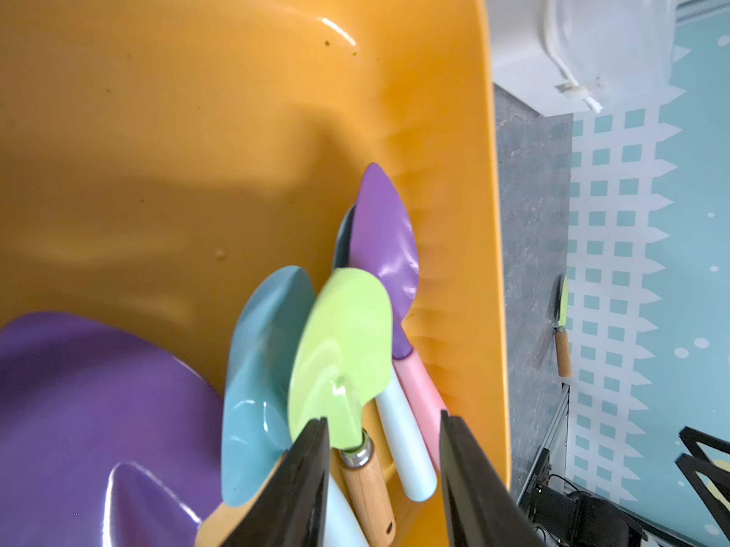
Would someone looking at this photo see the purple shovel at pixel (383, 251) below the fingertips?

No.

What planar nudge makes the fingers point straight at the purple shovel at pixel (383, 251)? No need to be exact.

Right: 0.00 metres, then up: 0.02 metres.

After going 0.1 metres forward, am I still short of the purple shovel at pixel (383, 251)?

No.

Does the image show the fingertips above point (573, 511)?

Yes.

